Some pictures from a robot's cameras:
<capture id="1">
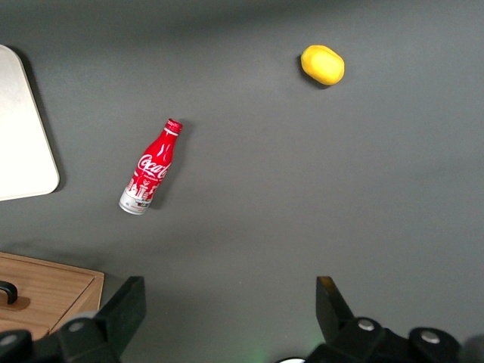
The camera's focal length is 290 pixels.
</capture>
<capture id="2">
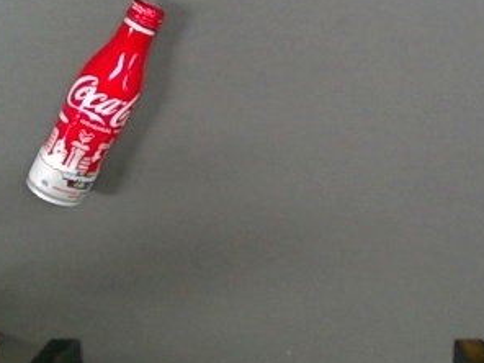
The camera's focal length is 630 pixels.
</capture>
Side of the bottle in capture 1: left.
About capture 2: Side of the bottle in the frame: left.
